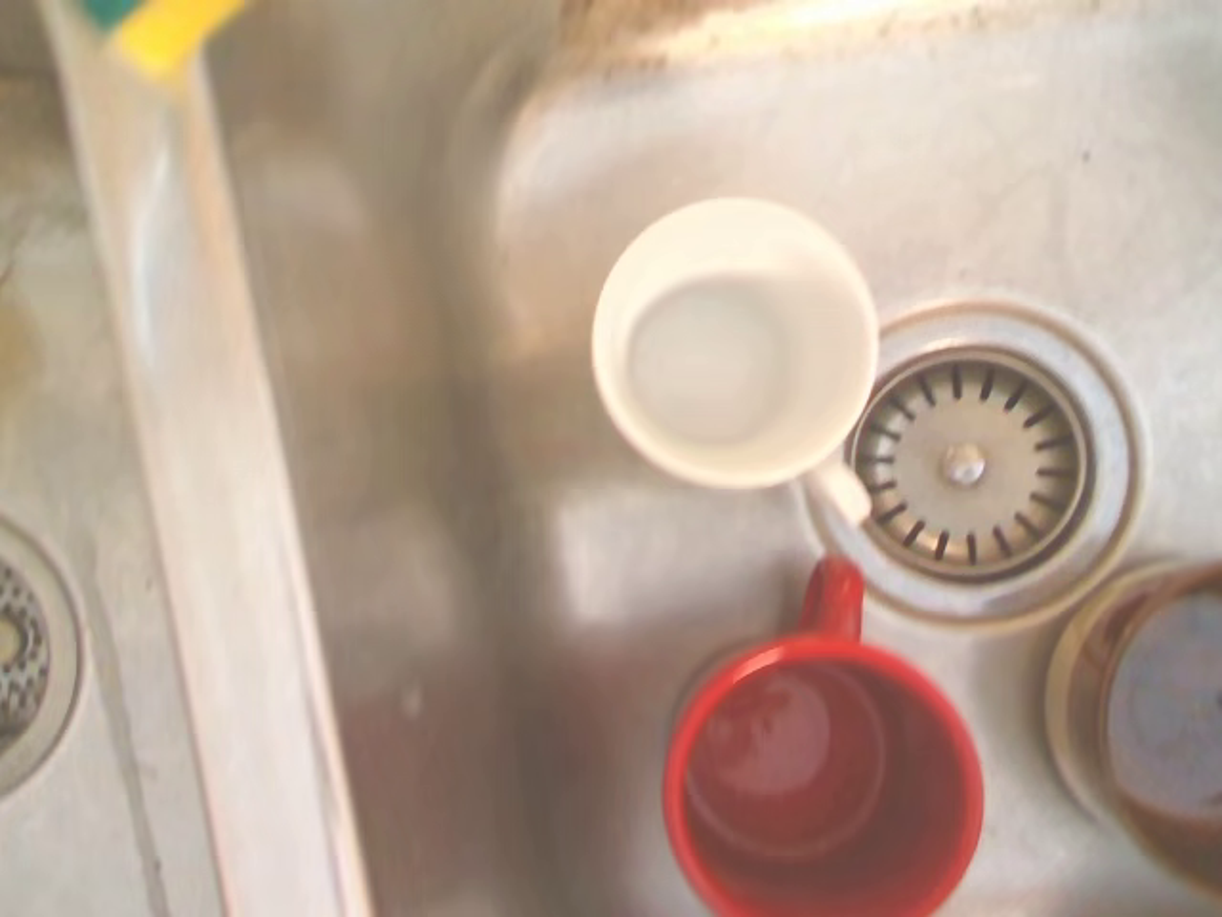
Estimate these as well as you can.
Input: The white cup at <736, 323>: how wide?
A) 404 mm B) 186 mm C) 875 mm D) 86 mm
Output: D)
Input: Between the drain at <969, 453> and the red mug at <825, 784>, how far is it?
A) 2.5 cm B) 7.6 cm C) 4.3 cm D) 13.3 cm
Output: D)
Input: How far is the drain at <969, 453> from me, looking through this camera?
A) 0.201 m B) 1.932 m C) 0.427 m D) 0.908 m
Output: C)
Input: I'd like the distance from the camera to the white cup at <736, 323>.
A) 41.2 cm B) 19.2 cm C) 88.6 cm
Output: A)
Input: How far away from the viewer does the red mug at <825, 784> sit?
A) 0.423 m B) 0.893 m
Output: A)
